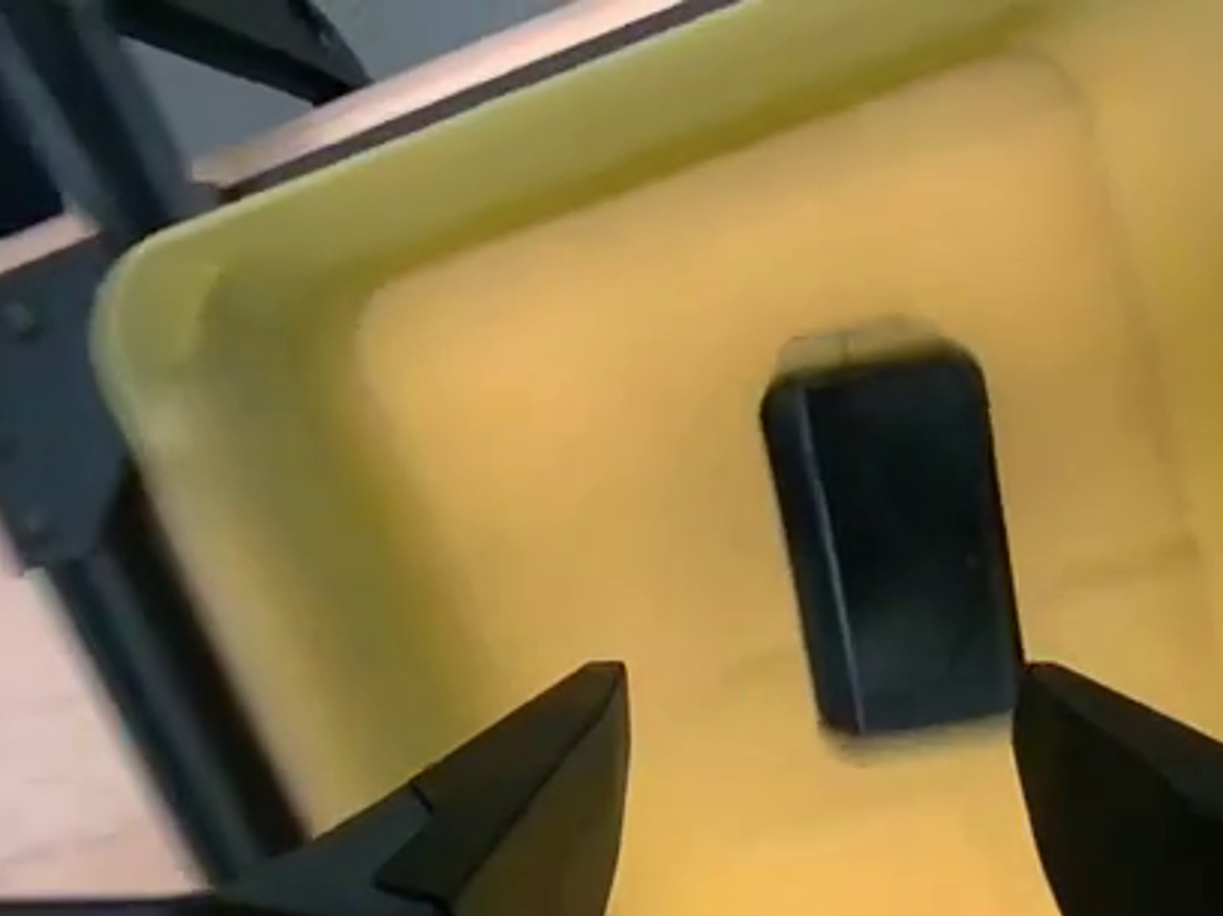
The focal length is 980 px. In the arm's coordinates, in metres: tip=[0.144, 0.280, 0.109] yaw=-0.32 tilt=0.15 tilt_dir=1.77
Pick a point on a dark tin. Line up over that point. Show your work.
Dark tin: pixel (893, 539)
Going straight down, the gripper lands at: (816, 629)
Gap right in the image ≈ 0.010 m
Gap up in the image ≈ 0.014 m
Image right, in the arm's axes = (cos(yaw), sin(yaw)) = (cos(-0.32), sin(-0.32)) = (0.949, -0.315)
Image up, in the arm's axes = (-sin(yaw), cos(yaw)) = (0.315, 0.949)
Move = gap right * image right + gap up * image up = 0.010 * (0.949, -0.315) + 0.014 * (0.315, 0.949) = (0.014, 0.010) m
New position = tip + move = (0.144, 0.280) + (0.014, 0.010) = (0.158, 0.290) m
Length of the move = sqrt(0.014^2 + 0.010^2) = 0.017 m
Lined up before the move (within 0.02 m)? 0.017 < 0.02, so yes
